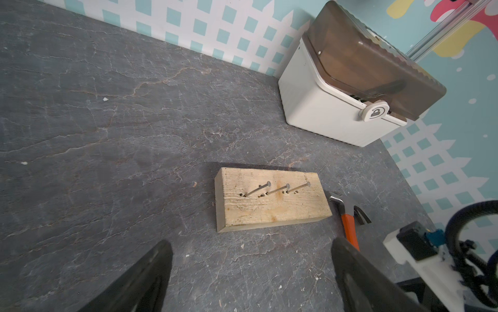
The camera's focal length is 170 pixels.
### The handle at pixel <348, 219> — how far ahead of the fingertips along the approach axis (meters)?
about 0.197 m

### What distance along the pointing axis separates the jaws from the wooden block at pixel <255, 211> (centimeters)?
about 12.3 cm

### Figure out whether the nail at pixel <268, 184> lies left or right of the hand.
right

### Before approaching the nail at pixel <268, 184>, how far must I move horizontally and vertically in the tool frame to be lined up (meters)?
0.028 m right and 0.079 m down

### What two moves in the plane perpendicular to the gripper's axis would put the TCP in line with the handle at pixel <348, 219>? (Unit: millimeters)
199 mm right and 189 mm down

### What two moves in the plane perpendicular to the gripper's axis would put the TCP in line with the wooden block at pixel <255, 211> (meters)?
0.006 m right and 0.096 m down

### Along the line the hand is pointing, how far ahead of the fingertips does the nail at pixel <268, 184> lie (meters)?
about 0.160 m

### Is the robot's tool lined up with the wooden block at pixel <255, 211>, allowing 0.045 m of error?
nope

